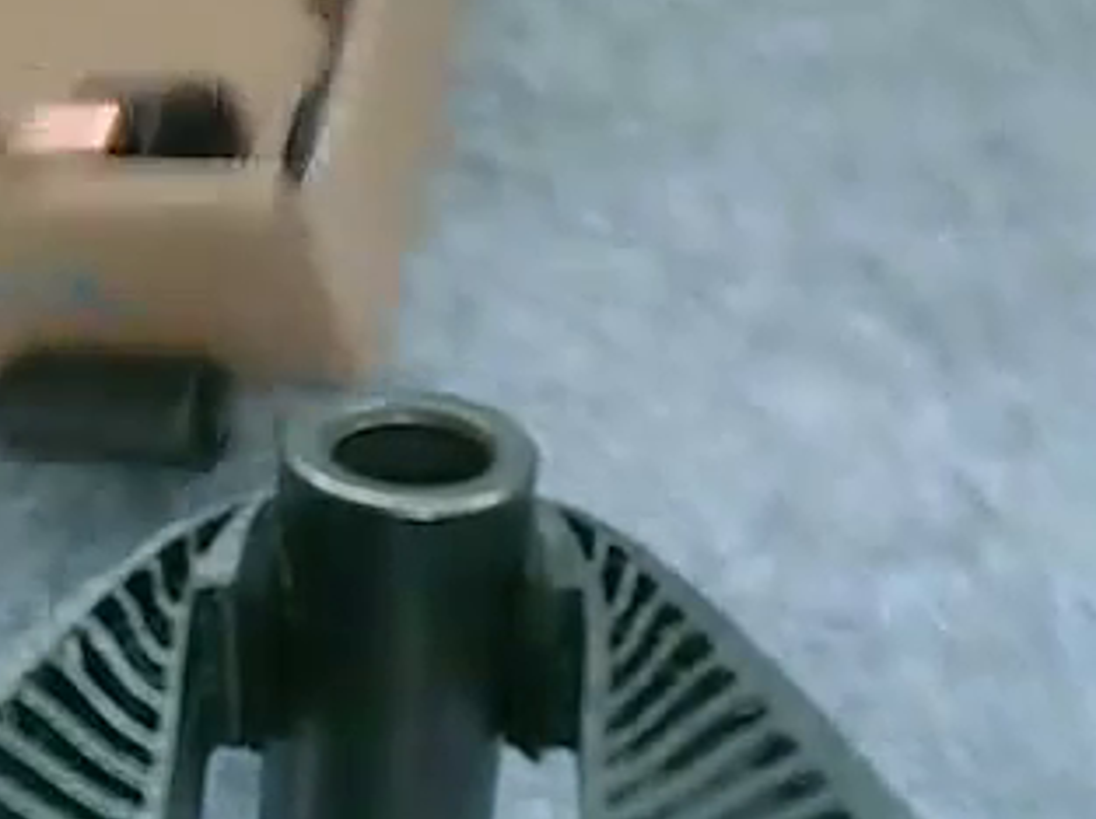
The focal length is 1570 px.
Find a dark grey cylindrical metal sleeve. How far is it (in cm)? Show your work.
Location: (397, 516)
Opposite edges: (278, 651), (509, 657)
Apparent span = sqrt((509 - 278)^2 + (657 - 651)^2) = 231 px
Actual span ≈ 1.7 cm
Depth = focal length * actual span / apparent span = 1570 * 1.7 / 231 = 11.6 cm
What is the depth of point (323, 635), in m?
0.110
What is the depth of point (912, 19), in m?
0.285
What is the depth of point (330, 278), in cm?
23.2
